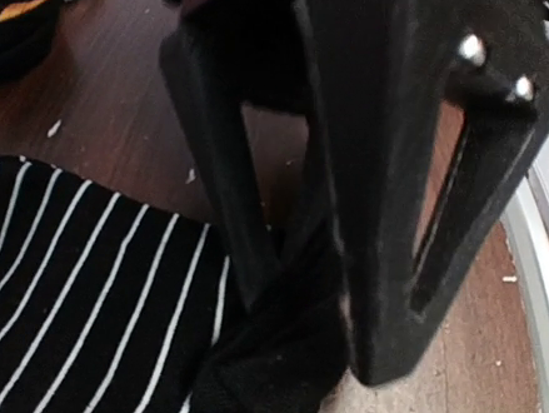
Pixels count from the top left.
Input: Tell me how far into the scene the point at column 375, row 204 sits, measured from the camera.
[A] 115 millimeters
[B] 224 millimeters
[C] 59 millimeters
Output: C
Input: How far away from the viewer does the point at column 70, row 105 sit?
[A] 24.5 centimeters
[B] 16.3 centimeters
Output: B
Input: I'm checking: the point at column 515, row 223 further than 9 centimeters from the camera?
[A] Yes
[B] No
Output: A
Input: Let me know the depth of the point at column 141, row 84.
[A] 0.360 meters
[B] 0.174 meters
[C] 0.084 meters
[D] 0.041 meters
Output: B
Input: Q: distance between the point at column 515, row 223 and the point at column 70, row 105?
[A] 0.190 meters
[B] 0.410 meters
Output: A
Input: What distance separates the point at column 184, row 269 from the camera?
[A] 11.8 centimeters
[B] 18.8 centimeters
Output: A
